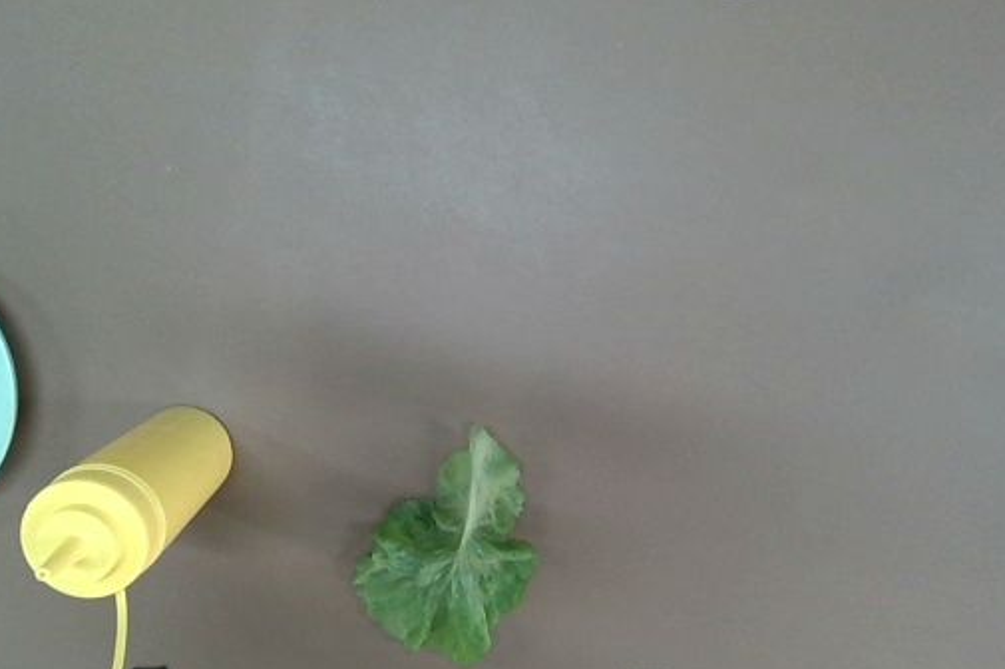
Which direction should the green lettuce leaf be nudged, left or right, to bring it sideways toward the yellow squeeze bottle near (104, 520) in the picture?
left

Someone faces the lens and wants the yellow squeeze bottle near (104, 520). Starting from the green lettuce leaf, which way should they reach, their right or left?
right

